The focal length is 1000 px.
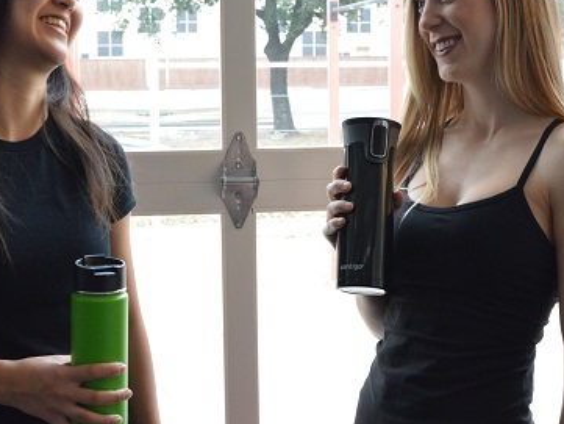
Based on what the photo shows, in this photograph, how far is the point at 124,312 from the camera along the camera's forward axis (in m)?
1.16

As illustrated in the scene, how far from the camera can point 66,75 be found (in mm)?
1538

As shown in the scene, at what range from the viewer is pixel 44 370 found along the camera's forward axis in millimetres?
1190

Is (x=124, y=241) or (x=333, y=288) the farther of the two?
(x=333, y=288)

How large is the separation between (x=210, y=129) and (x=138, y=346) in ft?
1.90

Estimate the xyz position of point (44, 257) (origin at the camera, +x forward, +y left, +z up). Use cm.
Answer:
(129, 31, -6)

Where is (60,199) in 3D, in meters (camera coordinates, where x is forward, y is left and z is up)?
(1.35, 0.30, 0.02)

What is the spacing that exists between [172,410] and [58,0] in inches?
36.2

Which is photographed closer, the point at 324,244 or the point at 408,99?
the point at 408,99

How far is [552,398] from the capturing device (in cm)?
214

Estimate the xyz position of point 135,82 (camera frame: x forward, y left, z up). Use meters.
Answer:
(1.95, 0.29, 0.26)

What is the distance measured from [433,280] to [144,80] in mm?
827

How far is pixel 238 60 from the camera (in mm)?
1889

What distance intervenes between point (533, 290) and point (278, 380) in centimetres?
79

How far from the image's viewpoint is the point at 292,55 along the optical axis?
1991 millimetres

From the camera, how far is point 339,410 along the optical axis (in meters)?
2.07

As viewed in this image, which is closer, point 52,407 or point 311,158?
point 52,407

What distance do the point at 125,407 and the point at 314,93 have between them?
961 mm

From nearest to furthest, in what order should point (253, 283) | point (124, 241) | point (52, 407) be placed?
point (52, 407) < point (124, 241) < point (253, 283)

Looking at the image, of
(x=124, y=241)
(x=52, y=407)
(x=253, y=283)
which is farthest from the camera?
(x=253, y=283)

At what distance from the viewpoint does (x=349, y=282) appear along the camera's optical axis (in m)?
1.39

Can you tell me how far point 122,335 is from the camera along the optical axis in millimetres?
1160

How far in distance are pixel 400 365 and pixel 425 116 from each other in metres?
0.44
